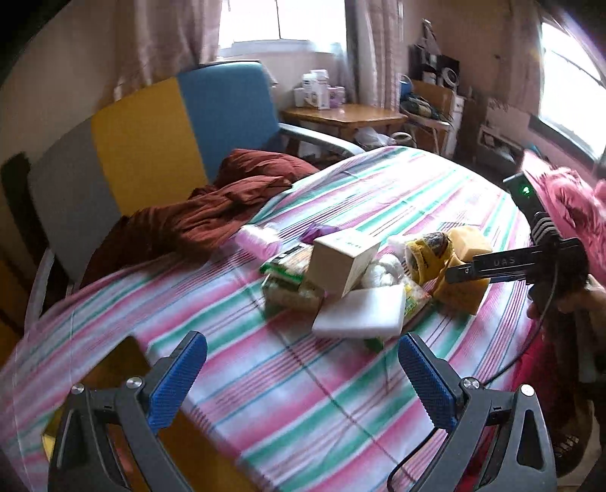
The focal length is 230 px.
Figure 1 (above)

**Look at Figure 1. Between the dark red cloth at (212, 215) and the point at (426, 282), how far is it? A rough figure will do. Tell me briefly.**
Close to 355 millimetres.

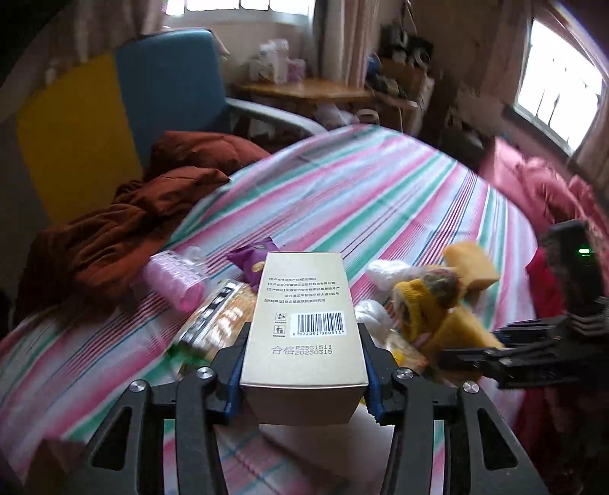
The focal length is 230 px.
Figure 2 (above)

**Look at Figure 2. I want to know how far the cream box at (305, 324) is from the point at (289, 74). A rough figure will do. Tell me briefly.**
Around 1258 millimetres, point to point.

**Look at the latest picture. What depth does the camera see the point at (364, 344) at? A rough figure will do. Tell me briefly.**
About 97 millimetres from the camera.

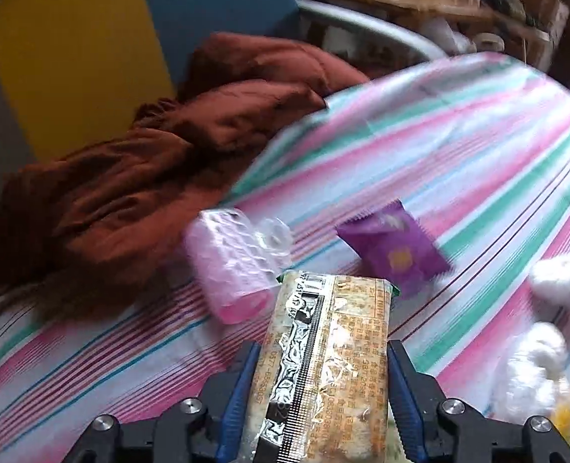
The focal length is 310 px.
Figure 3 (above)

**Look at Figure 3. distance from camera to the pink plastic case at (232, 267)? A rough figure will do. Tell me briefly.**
Looks like 170 millimetres.

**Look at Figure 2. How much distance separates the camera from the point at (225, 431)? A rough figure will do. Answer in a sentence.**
I'd estimate 150 millimetres.

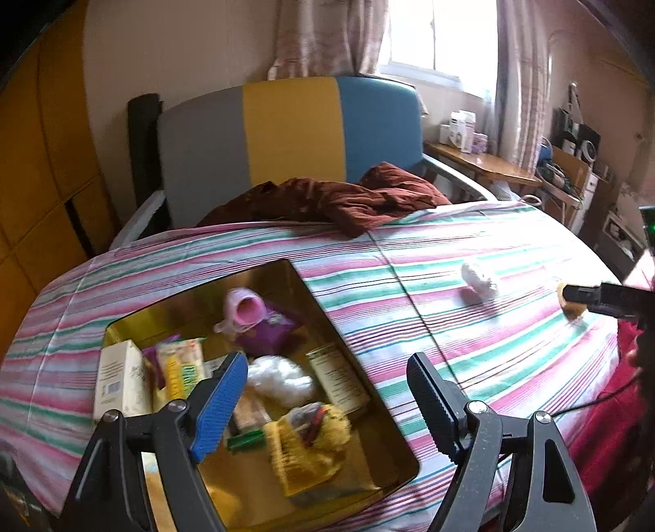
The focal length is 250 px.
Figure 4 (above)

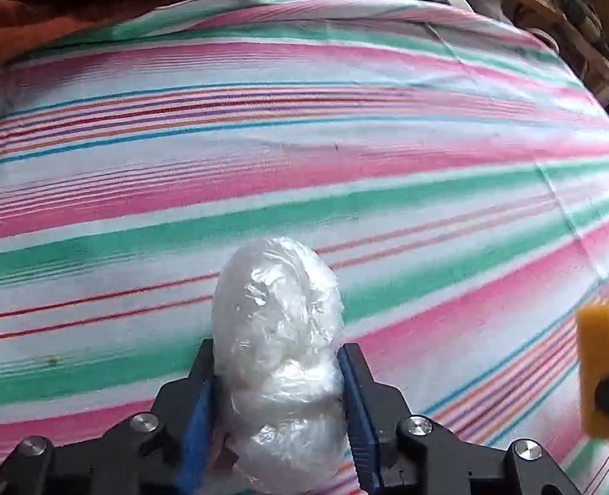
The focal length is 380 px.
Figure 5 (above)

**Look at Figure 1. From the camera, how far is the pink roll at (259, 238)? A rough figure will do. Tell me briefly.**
Close to 340 millimetres.

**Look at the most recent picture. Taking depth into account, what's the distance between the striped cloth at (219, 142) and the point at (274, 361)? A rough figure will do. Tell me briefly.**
~110 millimetres

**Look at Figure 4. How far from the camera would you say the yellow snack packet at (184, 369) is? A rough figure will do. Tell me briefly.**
214 millimetres, roughly.

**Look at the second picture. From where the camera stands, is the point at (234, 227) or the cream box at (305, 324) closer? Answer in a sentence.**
The cream box at (305, 324) is nearer.

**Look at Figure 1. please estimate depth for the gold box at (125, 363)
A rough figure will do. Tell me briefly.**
Approximately 209 millimetres.

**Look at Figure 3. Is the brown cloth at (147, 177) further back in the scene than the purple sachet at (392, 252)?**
yes

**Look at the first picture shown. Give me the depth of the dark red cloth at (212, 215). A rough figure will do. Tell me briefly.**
379 millimetres, roughly.

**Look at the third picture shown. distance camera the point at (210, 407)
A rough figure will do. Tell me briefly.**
Somewhere near 75 millimetres.

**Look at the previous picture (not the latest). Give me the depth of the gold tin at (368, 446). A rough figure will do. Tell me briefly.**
Looks like 195 millimetres.

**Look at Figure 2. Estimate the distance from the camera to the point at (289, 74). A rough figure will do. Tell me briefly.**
About 878 millimetres from the camera.

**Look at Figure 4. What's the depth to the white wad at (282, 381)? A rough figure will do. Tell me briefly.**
Roughly 215 millimetres from the viewpoint.

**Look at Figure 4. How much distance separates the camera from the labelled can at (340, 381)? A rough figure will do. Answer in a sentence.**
The depth is 212 millimetres.

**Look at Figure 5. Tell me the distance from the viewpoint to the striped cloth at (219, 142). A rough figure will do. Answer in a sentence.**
That's 167 millimetres.

